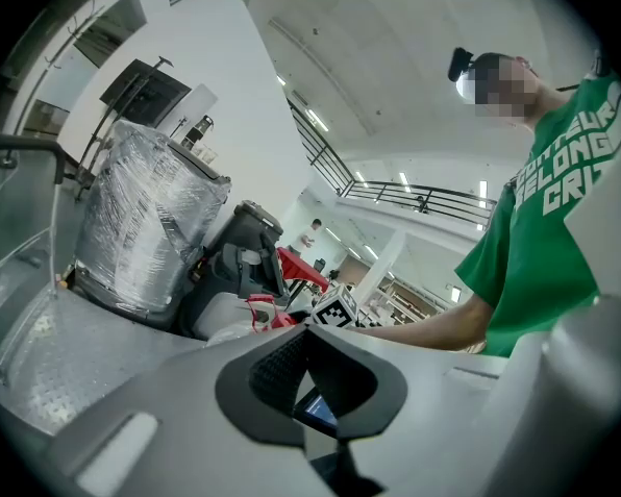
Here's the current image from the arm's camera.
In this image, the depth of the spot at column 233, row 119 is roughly 160cm.
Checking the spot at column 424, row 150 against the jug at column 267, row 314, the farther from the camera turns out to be the spot at column 424, row 150.
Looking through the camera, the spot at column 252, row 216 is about 148cm away.
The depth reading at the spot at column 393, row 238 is 292cm.
